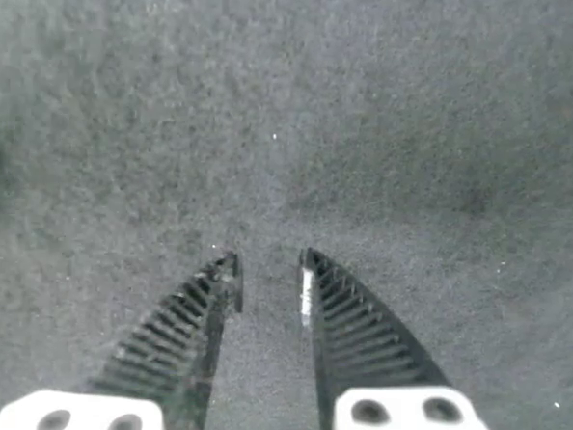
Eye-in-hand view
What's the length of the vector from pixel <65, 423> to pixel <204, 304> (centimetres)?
4.2 centimetres.
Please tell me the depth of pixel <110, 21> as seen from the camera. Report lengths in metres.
0.113 metres.
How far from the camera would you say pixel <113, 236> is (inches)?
5.7 inches.
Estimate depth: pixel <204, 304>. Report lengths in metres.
0.110 metres.
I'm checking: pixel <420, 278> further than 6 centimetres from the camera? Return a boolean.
True
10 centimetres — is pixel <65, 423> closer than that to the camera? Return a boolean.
True
